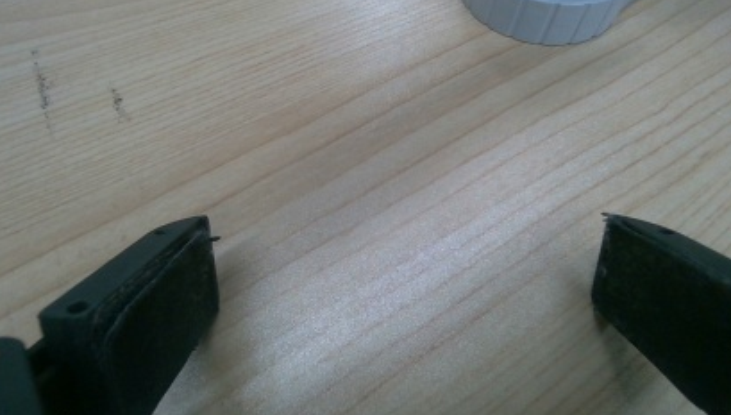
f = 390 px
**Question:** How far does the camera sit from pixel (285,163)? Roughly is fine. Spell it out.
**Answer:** eleven centimetres

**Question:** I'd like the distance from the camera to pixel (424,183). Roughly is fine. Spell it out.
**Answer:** eleven centimetres

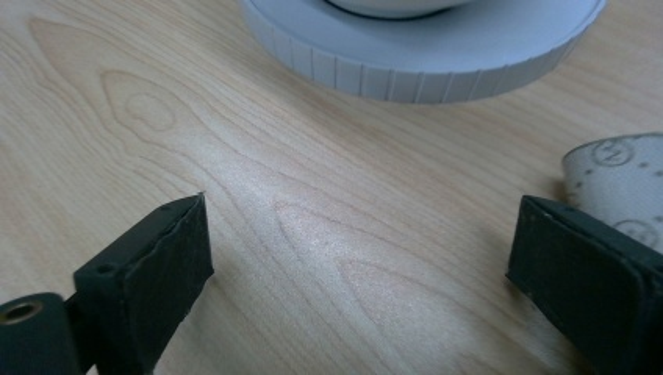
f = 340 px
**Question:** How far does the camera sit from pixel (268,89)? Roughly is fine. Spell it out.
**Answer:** thirteen centimetres

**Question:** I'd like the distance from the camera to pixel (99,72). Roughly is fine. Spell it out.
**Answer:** fourteen centimetres

